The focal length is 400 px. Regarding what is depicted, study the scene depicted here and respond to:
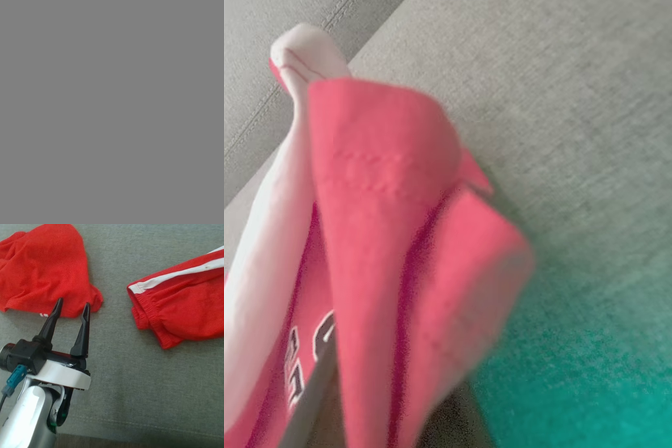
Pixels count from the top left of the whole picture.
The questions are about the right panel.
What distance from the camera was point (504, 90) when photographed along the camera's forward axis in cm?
13.0

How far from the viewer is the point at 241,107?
387mm

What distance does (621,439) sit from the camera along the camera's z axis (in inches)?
3.08

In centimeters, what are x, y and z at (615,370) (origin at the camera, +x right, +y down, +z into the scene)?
(3.3, 2.9, 8.3)

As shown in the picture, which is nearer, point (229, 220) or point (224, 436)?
point (224, 436)

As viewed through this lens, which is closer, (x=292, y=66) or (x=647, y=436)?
(x=647, y=436)

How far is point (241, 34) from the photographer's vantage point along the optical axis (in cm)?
40.2

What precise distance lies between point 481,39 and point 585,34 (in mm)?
40

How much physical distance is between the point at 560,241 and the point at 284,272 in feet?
0.228

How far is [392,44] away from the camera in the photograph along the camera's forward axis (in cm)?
19.0

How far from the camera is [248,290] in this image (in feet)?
0.317

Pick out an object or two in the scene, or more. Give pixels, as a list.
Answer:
- shorts (385, 237)

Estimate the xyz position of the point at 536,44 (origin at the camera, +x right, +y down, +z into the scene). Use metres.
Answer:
(0.027, -0.055, 0.130)

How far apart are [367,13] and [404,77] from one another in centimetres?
22.3

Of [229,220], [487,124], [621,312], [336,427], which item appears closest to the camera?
[336,427]

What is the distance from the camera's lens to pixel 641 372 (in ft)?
0.265

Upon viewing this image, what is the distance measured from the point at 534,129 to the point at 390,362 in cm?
7.9

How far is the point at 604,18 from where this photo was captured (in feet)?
0.388
